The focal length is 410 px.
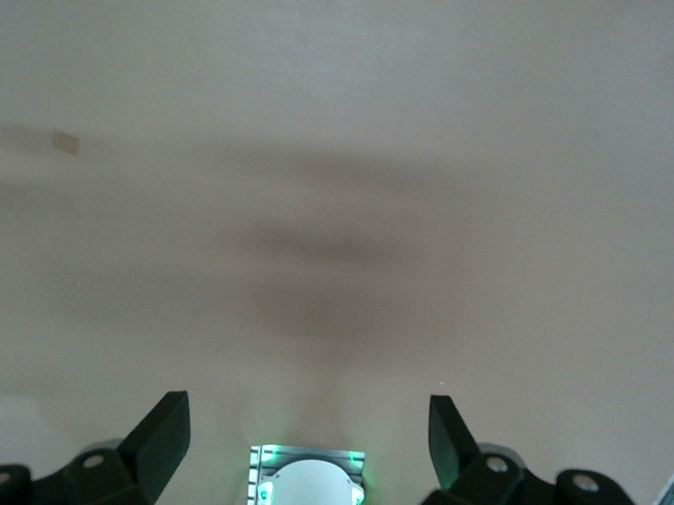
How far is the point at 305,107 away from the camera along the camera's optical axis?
488 mm

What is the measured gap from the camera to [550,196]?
54.0 cm

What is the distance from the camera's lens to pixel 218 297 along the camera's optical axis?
58.5 cm

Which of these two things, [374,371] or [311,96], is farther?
[374,371]

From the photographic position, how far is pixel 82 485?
3.83 inches

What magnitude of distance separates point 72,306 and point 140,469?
573 millimetres

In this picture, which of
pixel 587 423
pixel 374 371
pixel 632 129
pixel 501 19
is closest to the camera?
pixel 501 19

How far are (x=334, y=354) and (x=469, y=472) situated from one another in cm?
53.5

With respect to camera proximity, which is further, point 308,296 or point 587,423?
point 587,423

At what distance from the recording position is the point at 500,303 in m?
0.60

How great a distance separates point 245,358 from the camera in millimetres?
626

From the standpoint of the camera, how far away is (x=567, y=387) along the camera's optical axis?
66.6 centimetres

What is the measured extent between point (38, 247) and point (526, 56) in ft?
2.20

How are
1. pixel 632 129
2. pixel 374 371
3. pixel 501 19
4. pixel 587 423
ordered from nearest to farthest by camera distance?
pixel 501 19 < pixel 632 129 < pixel 374 371 < pixel 587 423

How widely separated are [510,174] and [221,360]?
494mm

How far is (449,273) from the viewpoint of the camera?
1.900 ft

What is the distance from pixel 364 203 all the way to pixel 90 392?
53.0 cm

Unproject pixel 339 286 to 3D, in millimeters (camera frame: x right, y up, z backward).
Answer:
(0, -46, -583)

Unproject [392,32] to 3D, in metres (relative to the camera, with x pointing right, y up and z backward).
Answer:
(0.060, 0.252, -0.459)

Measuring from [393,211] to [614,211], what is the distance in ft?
1.00

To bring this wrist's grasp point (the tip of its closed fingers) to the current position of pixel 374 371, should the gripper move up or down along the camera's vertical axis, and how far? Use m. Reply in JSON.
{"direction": "down", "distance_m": 0.126}

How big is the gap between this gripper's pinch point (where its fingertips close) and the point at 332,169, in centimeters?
39.2

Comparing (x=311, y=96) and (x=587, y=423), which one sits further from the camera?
(x=587, y=423)

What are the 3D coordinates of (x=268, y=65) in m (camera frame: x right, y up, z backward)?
(-0.083, 0.218, -0.470)

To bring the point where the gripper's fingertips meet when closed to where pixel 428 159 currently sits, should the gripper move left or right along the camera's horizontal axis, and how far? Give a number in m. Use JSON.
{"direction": "right", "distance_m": 0.123}

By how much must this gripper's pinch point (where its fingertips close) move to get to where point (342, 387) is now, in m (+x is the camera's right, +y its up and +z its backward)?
(0.016, -0.155, -0.490)

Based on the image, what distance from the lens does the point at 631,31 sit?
1.527 feet
